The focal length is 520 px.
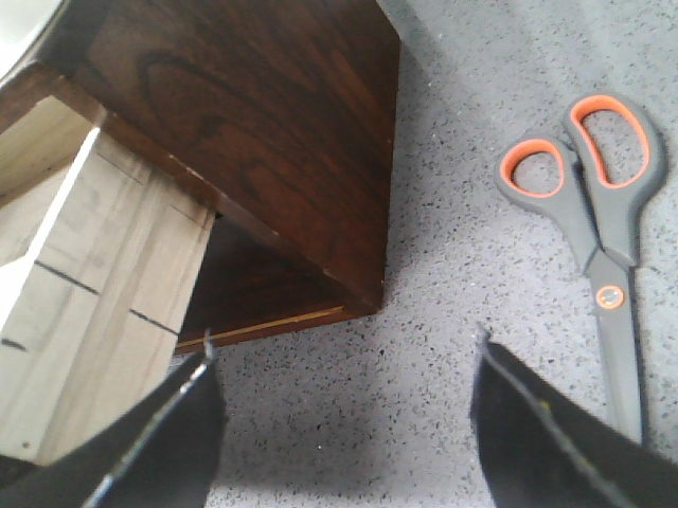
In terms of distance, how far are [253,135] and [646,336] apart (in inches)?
7.48

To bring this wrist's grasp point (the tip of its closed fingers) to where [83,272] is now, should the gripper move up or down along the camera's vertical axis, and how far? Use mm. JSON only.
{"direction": "up", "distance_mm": 22}

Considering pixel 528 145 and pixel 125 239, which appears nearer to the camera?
pixel 125 239

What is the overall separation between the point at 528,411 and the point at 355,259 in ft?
0.68

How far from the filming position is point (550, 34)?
1.090ft

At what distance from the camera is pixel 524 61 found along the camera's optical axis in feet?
1.10

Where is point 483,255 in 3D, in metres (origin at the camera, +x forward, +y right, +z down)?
(0.280, 0.076, 0.007)

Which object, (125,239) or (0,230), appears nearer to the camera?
(125,239)

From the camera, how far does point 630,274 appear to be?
0.23 m

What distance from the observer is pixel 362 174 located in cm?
32.0

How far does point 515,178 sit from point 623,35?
102 mm

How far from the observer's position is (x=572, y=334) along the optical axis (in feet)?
0.76

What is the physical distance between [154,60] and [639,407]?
231mm

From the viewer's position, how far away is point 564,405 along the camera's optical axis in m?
0.09

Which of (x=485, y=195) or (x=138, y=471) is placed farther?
(x=485, y=195)

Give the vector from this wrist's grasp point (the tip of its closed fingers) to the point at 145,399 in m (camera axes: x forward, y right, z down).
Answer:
(-0.026, -0.035, -0.004)

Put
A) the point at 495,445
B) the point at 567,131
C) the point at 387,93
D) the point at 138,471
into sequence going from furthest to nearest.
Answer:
the point at 387,93 > the point at 567,131 > the point at 495,445 > the point at 138,471

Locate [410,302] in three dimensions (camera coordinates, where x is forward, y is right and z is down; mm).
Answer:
(294, 38, 34)

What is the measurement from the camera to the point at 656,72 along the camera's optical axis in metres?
0.27

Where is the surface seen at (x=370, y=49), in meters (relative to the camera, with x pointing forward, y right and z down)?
(0.371, 0.019, -0.138)

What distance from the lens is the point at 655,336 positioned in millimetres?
211

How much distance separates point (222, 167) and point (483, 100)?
193 millimetres

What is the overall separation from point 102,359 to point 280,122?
141 millimetres

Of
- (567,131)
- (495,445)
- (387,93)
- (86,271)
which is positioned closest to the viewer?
(495,445)

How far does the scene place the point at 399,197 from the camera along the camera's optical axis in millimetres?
340

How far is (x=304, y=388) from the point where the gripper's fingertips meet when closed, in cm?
20.2

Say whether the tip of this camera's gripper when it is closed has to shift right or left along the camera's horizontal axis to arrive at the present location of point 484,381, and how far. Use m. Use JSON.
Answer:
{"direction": "right", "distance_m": 0.027}
